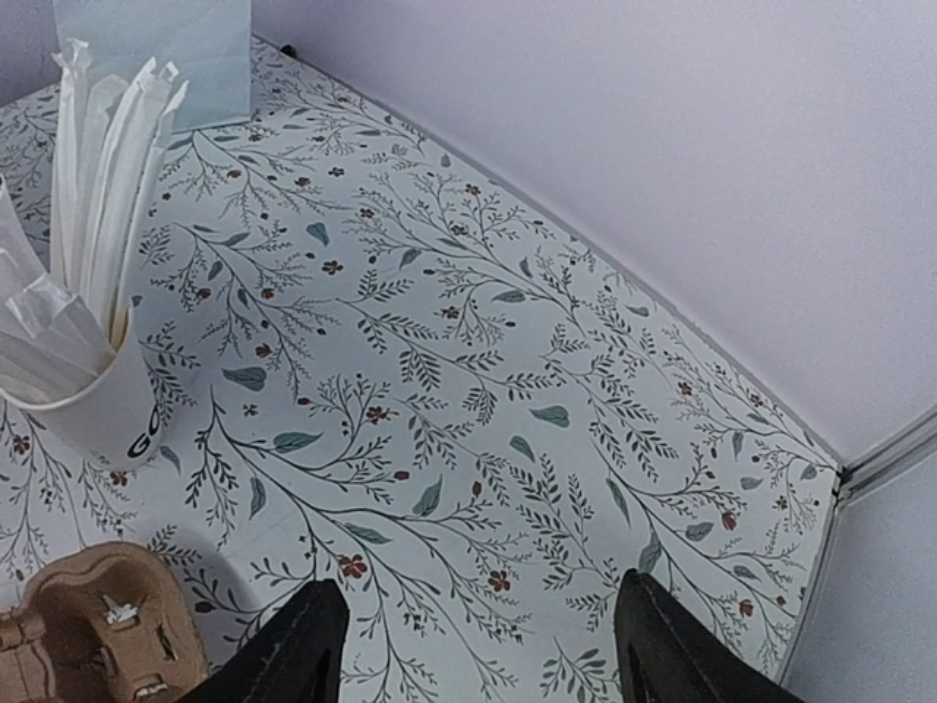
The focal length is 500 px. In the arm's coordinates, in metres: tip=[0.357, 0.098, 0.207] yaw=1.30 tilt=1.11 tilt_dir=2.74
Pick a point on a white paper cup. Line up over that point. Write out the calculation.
White paper cup: pixel (109, 423)
Going straight down, the gripper lands at: (389, 649)
Offset right in the image: about -0.163 m
Offset up in the image: about 0.085 m
Image right, in the arm's axes = (cos(yaw), sin(yaw)) = (cos(1.30), sin(1.30)) = (0.267, 0.964)
Image up, in the arm's axes = (-sin(yaw), cos(yaw)) = (-0.964, 0.267)
Move = offset right * image right + offset up * image up = -0.163 * (0.267, 0.964) + 0.085 * (-0.964, 0.267) = (-0.125, -0.134) m
New position = tip + move = (0.357, 0.098) + (-0.125, -0.134) = (0.232, -0.036) m
Distance to move = sqrt((-0.125)^2 + (-0.134)^2) = 0.183 m
Lined up already (within 0.02 m)? 0.183 >= 0.02, so no
